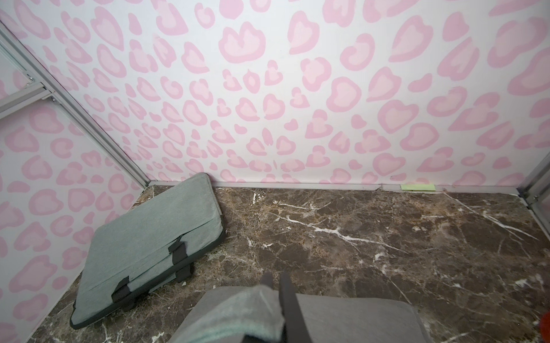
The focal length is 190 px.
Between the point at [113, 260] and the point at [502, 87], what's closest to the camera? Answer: point at [502, 87]
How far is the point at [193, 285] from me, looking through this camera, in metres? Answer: 0.466
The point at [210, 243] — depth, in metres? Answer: 0.494
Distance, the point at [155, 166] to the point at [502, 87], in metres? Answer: 0.957
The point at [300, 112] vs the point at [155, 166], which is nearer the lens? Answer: point at [300, 112]
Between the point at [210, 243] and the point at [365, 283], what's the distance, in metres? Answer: 0.364
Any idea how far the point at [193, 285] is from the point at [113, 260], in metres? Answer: 0.255
